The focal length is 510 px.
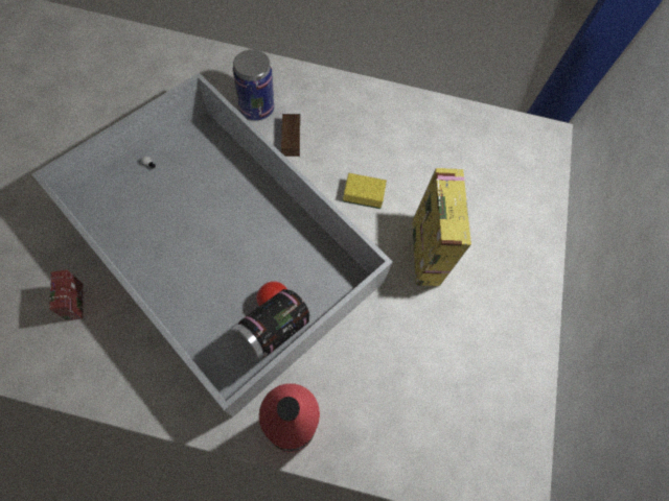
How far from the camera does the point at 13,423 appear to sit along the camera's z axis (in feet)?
5.841

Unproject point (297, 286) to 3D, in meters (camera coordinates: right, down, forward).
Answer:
(-0.077, 0.075, 1.053)

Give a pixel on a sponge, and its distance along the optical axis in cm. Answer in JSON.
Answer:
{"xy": [364, 190], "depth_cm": 111.5}

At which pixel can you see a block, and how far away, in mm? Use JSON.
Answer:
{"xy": [291, 135], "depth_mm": 1168}

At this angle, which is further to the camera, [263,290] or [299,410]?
[263,290]

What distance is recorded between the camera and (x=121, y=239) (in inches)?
42.13

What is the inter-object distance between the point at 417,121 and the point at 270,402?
0.809m

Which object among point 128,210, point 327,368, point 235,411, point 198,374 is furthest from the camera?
point 128,210

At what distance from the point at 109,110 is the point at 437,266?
850 millimetres

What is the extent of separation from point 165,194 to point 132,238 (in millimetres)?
122

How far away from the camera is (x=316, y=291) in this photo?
1051 mm

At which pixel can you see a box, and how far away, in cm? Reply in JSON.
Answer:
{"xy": [66, 295], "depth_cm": 93.7}

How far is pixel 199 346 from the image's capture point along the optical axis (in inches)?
39.02

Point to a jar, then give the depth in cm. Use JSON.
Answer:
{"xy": [270, 325], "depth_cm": 87.2}

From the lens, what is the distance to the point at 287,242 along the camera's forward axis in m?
1.091

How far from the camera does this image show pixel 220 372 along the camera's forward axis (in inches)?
38.34

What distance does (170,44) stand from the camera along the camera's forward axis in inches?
51.01

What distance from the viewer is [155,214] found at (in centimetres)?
109.8

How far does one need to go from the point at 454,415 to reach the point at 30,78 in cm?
123.7

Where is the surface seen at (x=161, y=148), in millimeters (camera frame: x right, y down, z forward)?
(-398, -234, 1166)

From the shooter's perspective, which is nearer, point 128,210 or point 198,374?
point 198,374
